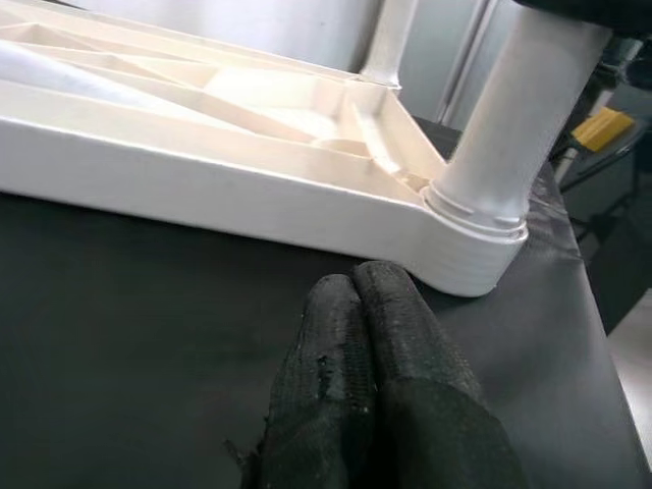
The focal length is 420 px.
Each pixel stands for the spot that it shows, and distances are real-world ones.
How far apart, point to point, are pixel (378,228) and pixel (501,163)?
6.5 cm

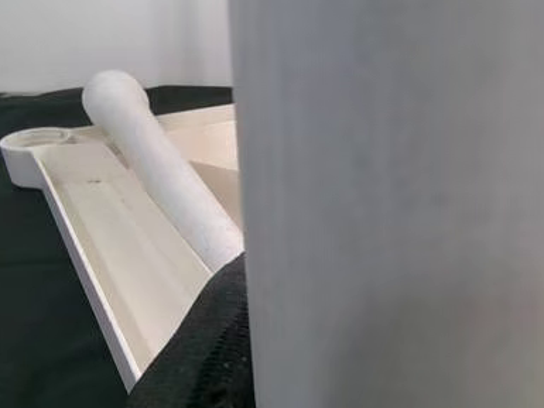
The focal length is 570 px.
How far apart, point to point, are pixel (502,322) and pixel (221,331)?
3.2 cm

